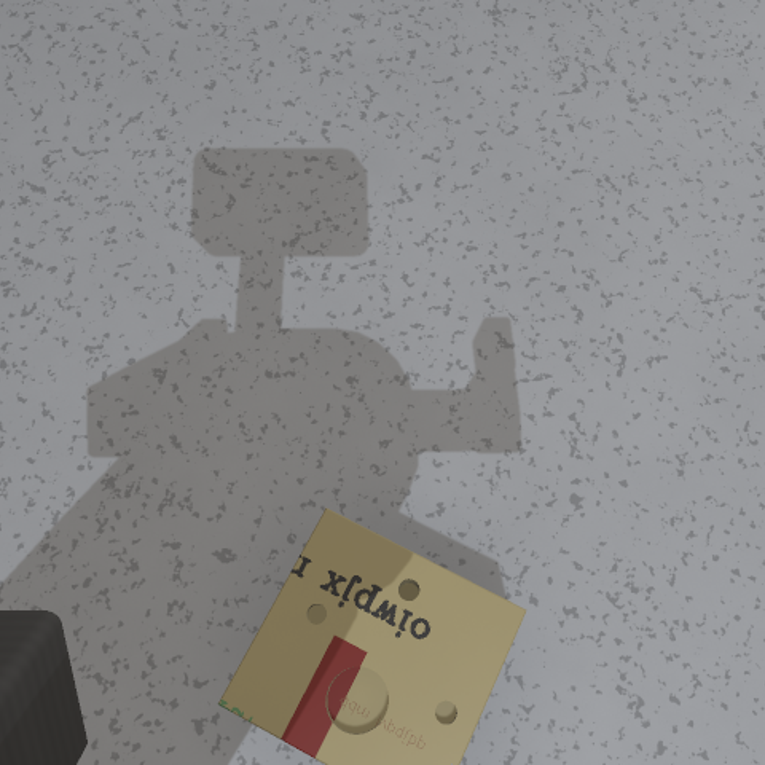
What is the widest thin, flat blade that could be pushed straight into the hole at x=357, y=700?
around 21 millimetres
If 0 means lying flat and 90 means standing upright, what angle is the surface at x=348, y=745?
around 0°
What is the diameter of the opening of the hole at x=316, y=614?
around 7 millimetres
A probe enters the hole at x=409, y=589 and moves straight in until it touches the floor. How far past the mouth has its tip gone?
around 14 millimetres
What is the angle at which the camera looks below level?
around 70°
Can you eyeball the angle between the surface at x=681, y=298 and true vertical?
around 90°
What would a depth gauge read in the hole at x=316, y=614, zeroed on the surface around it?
around 4 millimetres
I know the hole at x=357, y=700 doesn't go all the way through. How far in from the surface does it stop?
around 5 millimetres
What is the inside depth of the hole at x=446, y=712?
around 5 millimetres
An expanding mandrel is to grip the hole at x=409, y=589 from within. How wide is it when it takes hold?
around 7 millimetres
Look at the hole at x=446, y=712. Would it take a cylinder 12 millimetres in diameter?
nope
